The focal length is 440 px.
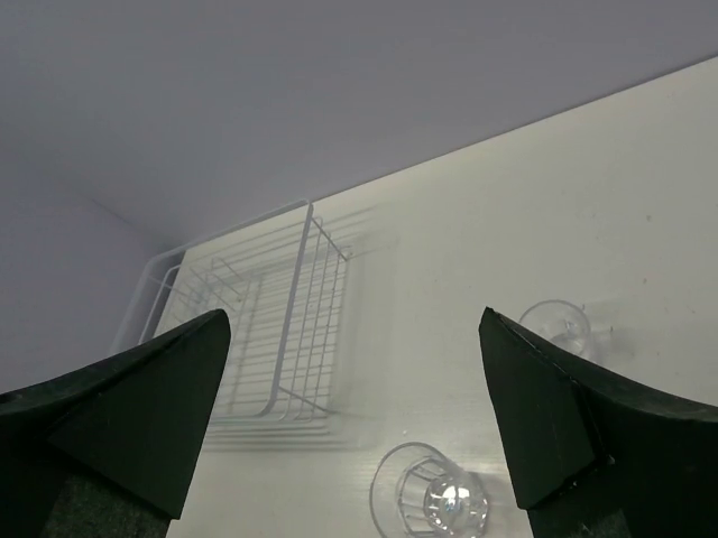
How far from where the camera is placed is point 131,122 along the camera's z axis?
69.8cm

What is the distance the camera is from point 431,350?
52.8 centimetres

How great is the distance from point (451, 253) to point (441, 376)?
0.166m

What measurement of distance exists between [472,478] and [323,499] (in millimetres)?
184

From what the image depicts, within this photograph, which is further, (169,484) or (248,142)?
(248,142)

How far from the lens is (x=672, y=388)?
1.232ft

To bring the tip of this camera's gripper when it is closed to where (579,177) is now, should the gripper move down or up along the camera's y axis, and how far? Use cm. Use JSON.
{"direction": "up", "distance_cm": 12.7}

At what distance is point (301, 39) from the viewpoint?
1.806ft

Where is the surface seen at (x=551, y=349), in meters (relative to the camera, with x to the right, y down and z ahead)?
(0.045, 0.020, 0.107)

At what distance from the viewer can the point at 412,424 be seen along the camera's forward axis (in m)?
0.494

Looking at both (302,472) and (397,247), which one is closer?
(302,472)

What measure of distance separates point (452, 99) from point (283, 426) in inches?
19.83

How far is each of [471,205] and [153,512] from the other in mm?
560

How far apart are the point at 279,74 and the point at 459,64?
240 mm

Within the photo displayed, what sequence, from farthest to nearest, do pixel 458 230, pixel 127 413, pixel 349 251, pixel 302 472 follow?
pixel 349 251 > pixel 458 230 > pixel 302 472 > pixel 127 413

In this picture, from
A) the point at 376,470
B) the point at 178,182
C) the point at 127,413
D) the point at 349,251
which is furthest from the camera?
the point at 178,182

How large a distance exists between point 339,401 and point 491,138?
43.3 cm

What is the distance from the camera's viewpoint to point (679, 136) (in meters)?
0.488

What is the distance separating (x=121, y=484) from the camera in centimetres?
8.7

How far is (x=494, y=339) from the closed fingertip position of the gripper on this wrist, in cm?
4.7

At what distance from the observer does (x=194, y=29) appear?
55.2 centimetres

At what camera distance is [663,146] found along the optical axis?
49.2 centimetres

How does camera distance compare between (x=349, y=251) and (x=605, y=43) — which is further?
(x=349, y=251)

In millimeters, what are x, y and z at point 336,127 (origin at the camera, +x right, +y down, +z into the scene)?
(-48, -211, 667)

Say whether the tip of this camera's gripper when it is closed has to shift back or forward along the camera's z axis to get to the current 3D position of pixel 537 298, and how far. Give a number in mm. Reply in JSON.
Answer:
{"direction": "forward", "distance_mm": 337}

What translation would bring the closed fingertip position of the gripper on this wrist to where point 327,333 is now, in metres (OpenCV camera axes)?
(-0.054, 0.078, 0.488)

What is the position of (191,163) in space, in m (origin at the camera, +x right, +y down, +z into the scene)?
(-0.308, -0.181, 0.766)
